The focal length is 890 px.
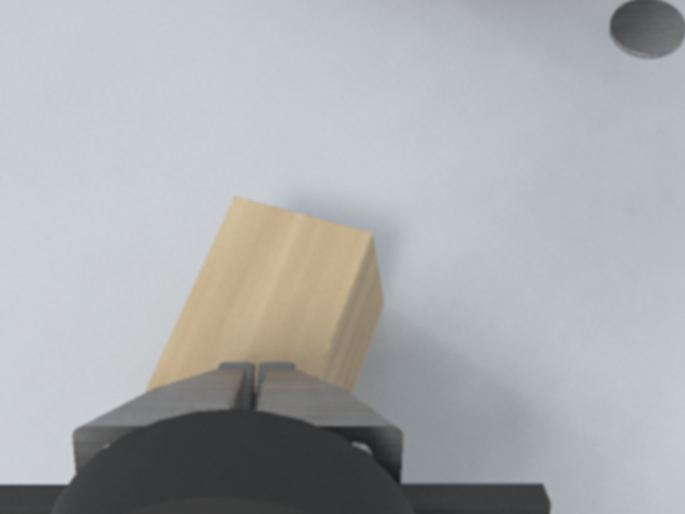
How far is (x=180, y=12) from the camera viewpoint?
291 mm

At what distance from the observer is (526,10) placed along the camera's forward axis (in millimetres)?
276

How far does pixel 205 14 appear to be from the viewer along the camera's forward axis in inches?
11.42

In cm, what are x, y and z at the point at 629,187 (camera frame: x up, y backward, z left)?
(1.9, -24.6, -7.9)

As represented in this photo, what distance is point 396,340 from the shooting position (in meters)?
0.234

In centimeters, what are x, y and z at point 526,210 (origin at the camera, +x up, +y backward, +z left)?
(1.3, -24.6, -5.1)

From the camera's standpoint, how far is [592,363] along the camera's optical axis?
8.88 inches

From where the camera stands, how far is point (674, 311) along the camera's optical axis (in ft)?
0.751

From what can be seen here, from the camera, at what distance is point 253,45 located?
28.2cm

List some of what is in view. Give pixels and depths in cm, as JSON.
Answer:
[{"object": "coin", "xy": [647, 29], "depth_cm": 26.6}, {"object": "block", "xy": [278, 298], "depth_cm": 19.6}]

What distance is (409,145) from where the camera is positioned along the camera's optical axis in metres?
0.259
